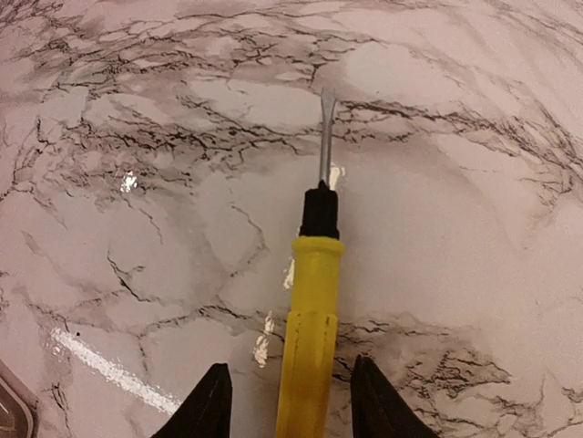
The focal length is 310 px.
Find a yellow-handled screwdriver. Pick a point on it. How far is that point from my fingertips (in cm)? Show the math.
Where the fingertips would meet: pixel (291, 374), depth ≈ 9.4 cm
Yellow-handled screwdriver: pixel (319, 250), depth ≈ 10.3 cm
Ahead = object depth − fingertip depth = 10.3 − 9.4 = 0.9 cm
Right of the fingertips ≈ 0.9 cm
Down from the fingertips ≈ -4.0 cm
Distance = √(ahead² + right² + down²) = √(0.9² + 0.9² + (-4.0)²) = 4.2 cm
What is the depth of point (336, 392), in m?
0.10
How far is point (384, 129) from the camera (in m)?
0.13
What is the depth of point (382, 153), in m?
0.13
